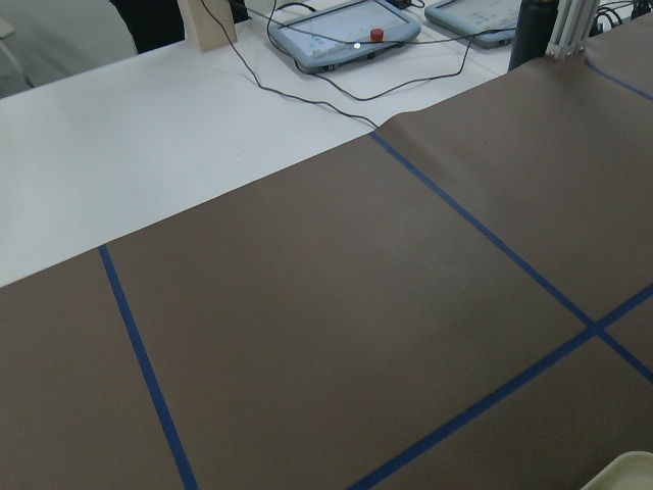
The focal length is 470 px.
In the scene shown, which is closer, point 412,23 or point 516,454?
point 516,454

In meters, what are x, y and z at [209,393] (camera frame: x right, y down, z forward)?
(-0.112, 0.139, 0.451)

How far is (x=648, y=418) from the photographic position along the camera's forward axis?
413 mm

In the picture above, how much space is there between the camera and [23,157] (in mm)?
882

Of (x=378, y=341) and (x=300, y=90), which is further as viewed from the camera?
(x=300, y=90)

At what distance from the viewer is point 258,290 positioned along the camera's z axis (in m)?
0.53

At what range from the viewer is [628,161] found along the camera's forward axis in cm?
62.6

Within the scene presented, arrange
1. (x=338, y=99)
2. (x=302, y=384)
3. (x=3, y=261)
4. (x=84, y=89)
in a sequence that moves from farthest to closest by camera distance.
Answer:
1. (x=84, y=89)
2. (x=338, y=99)
3. (x=3, y=261)
4. (x=302, y=384)

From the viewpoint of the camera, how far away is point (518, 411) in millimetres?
423

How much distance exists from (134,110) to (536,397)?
894 mm

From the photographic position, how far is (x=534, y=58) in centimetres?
79.9

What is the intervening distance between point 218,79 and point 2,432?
80.2 centimetres

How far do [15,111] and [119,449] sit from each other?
2.855 ft

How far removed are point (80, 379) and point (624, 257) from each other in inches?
23.23

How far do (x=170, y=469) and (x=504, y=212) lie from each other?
0.46 m

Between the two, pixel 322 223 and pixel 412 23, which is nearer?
pixel 322 223

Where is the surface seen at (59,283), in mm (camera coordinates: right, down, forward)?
(-309, 41, 548)

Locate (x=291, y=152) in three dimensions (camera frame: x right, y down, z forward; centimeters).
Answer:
(-6.4, -17.0, 84.7)

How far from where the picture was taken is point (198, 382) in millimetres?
460

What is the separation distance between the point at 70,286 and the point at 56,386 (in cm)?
12.5

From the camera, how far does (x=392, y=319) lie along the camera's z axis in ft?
1.62

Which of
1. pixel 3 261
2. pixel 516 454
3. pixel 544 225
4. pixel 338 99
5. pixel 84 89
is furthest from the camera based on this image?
pixel 84 89

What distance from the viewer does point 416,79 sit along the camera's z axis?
98.4 cm
